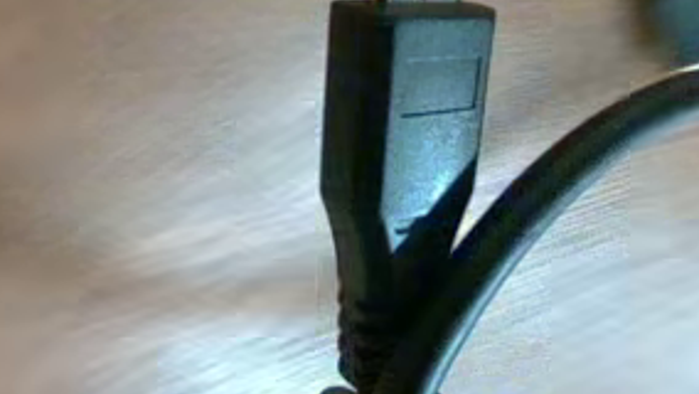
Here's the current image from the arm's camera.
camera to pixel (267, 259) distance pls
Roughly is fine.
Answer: ~158 millimetres
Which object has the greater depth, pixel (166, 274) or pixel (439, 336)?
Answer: Pixel (166, 274)
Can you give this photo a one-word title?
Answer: Connector
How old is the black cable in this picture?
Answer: Can't tell from the photo.
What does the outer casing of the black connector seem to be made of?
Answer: It seems to be made of molded black plastic or rubber.
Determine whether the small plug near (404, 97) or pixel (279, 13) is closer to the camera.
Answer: The small plug near (404, 97)
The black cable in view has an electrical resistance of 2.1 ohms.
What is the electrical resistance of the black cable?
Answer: The black cable's resistance is 2.1 ohms.
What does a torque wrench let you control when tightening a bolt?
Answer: How much torque is applied.
